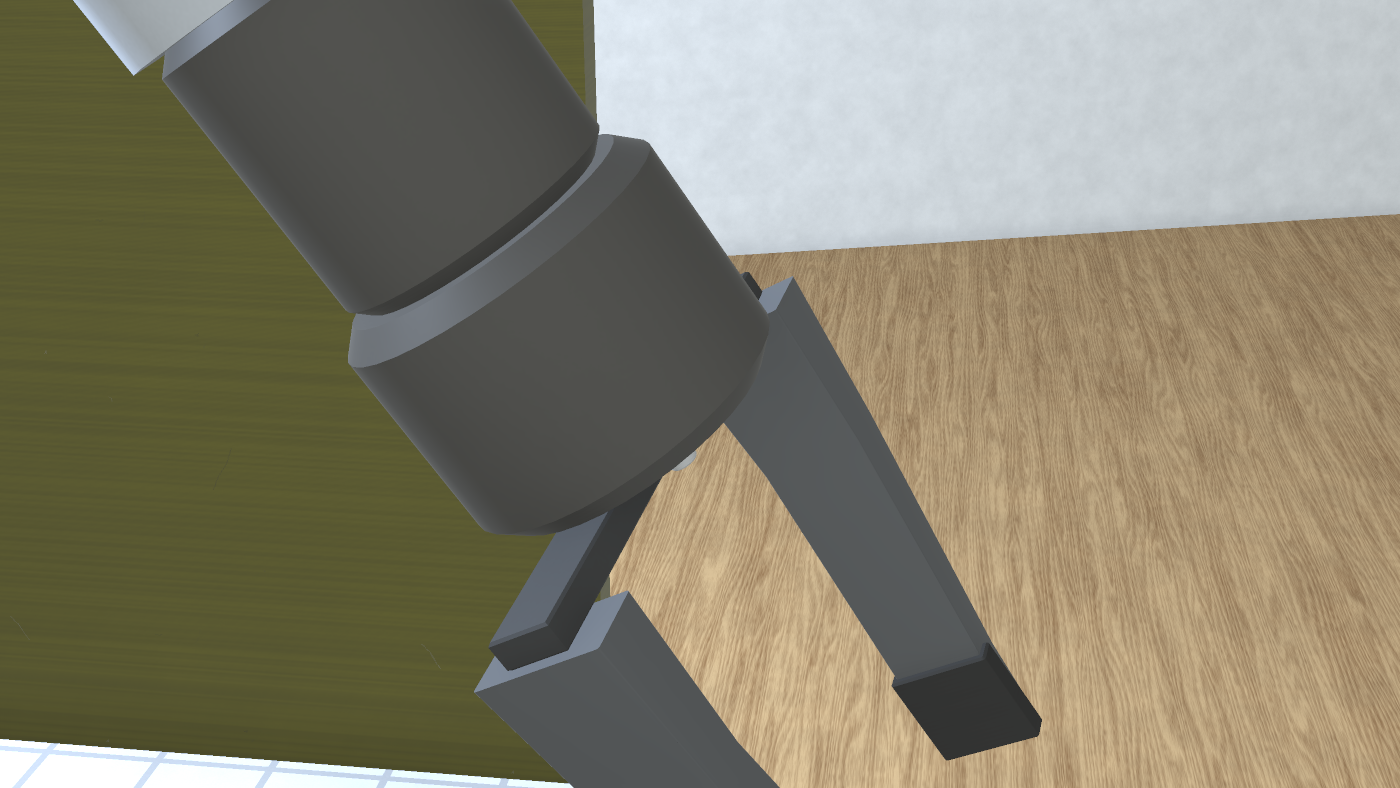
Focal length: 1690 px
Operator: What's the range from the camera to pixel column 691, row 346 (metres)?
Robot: 0.271
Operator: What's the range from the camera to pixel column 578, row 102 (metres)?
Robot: 0.277
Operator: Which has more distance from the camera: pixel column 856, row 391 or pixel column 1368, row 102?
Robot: pixel column 1368, row 102
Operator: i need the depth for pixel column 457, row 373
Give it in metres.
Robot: 0.264
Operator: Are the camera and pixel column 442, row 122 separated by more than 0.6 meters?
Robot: no
